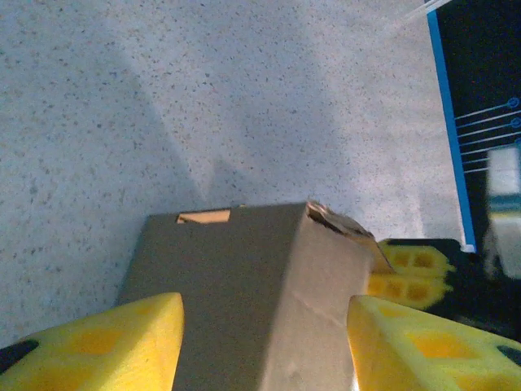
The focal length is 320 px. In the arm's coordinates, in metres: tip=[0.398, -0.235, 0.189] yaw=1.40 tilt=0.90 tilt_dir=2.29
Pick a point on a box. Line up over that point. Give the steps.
Box: at (266, 277)
Where the gripper would land: (116, 276)
Offset right in the image ≈ 0.021 m
Offset up in the image ≈ 0.008 m
Image right, in the arm's axes = (cos(yaw), sin(yaw)) = (cos(1.40), sin(1.40)) = (0.170, 0.985)
Image up, in the arm's axes = (-sin(yaw), cos(yaw)) = (-0.985, 0.170)
Move = offset right * image right + offset up * image up = 0.021 * (0.170, 0.985) + 0.008 * (-0.985, 0.170) = (-0.004, 0.022) m
Target = tip + move = (0.398, -0.235) + (-0.004, 0.022) = (0.394, -0.213) m
Distance to move = sqrt((-0.004)^2 + 0.022^2) = 0.022 m
Lined up before moving (within 0.02 m)? 0.022 >= 0.02, so no
